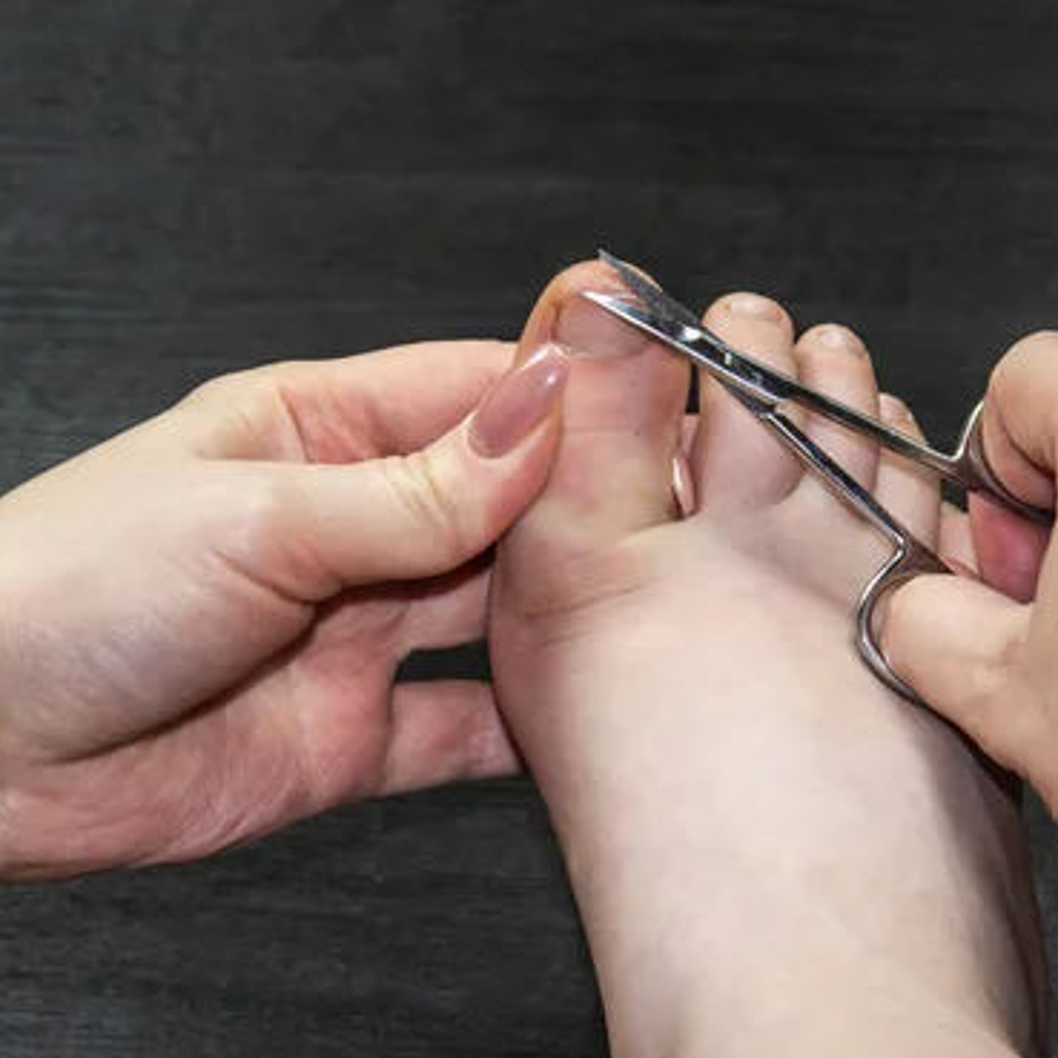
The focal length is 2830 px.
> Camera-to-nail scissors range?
49.3 cm
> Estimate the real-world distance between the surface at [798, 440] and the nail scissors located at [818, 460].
0.5 cm
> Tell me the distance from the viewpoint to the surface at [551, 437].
48.6 cm
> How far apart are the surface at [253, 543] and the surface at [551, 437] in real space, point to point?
5.5 cm
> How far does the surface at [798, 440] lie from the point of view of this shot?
49.2 cm
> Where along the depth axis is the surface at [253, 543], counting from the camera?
46.7 cm
